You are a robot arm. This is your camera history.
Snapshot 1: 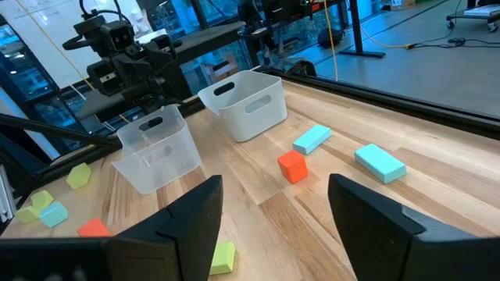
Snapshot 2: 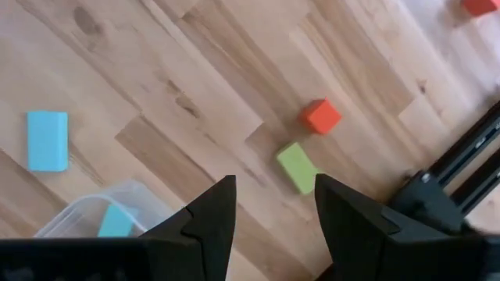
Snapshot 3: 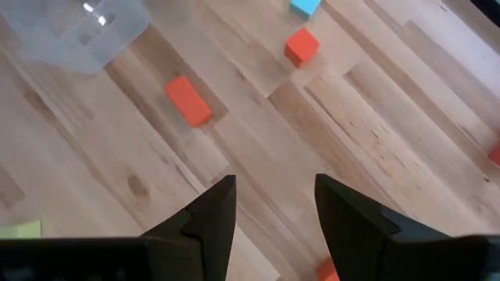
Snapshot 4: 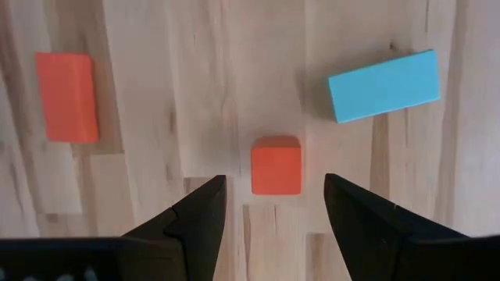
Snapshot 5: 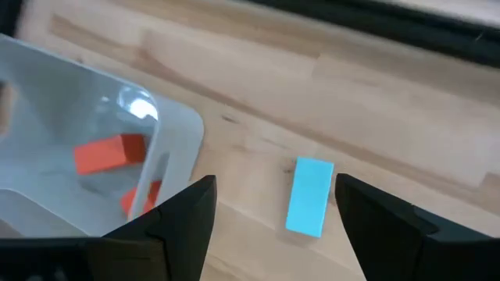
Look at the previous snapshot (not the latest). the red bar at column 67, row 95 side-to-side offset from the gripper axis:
Left: 0.139 m.
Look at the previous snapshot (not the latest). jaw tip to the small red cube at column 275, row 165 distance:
0.041 m.
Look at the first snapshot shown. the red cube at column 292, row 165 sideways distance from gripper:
Right: 0.039 m.
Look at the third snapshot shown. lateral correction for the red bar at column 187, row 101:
Left: 0.094 m.
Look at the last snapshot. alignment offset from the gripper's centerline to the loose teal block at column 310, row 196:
Right: 0.034 m / down: 0.059 m.
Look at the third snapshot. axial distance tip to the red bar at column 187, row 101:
0.213 m.
